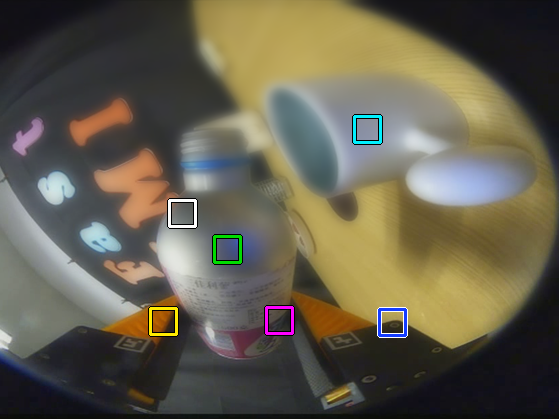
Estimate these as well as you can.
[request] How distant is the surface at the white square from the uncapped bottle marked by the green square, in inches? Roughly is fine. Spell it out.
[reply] one inch
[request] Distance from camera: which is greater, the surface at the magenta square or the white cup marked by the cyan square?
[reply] the surface at the magenta square
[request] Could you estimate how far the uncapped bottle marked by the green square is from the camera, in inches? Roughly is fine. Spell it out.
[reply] three inches
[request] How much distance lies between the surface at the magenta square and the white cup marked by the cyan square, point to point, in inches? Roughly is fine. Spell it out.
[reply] five inches
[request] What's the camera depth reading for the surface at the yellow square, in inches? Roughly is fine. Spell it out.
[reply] four inches
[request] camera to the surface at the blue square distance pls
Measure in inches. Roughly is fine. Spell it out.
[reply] three inches
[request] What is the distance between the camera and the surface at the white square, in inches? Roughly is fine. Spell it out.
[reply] three inches
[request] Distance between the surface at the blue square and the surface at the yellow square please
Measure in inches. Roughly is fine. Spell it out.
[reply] five inches
